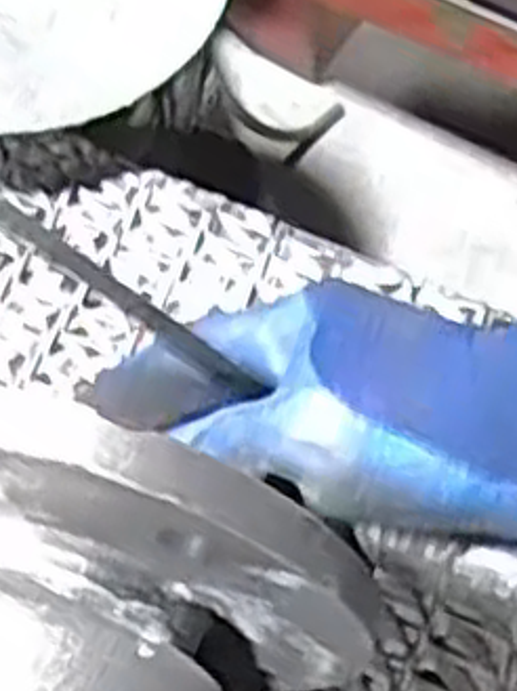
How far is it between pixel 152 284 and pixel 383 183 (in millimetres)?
285

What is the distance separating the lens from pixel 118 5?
0.554 meters

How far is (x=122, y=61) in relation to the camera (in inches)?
21.27

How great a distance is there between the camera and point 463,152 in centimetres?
79.4

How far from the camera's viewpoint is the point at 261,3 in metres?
0.791

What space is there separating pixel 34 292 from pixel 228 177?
0.602ft

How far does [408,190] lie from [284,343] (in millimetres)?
452

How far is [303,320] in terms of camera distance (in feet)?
1.149

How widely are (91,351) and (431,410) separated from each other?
0.797 ft

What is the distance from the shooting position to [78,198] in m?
0.558

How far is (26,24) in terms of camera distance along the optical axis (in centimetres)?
55.1

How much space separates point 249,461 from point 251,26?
54.6 cm

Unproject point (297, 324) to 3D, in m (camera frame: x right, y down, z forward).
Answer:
(0.010, -0.006, 0.351)

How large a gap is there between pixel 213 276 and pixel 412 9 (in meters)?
0.229

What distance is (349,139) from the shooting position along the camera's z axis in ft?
2.628

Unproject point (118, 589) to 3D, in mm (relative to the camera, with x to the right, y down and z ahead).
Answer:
(-33, 58, 339)

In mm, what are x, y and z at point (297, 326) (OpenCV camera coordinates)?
(10, -5, 351)

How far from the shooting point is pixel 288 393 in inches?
12.79
